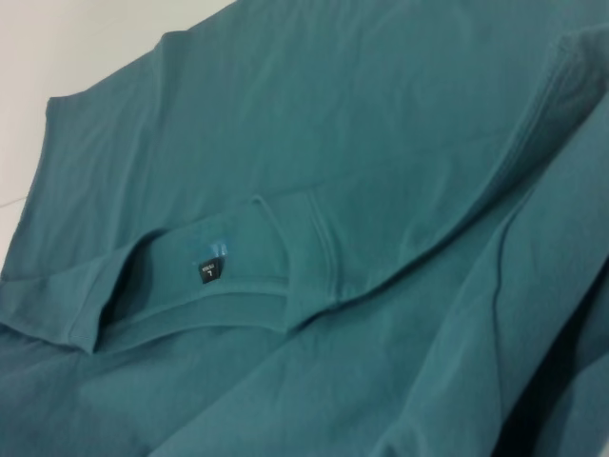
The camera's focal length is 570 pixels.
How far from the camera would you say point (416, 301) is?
27.4 centimetres
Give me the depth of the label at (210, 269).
37.1 centimetres
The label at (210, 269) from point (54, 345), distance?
15.8 centimetres
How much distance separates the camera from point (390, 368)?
26.9 centimetres
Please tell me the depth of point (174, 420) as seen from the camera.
33.5 centimetres
